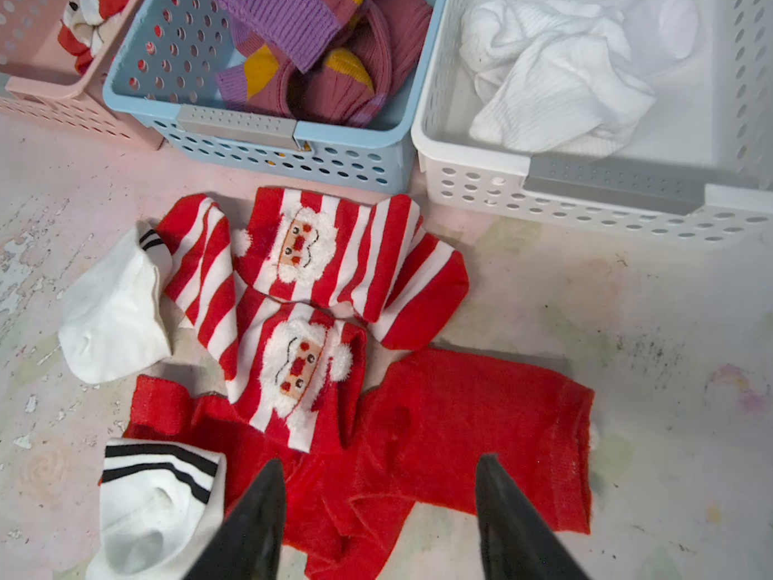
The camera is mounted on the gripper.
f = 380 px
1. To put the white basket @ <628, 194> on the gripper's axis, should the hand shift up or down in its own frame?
Up
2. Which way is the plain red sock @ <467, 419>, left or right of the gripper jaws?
Right
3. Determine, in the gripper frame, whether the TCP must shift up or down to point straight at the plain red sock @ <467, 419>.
Down
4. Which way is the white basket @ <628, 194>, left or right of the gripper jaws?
Right
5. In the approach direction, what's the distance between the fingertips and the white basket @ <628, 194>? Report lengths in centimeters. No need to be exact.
12 centimeters
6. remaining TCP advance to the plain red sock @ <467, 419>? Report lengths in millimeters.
101 millimeters
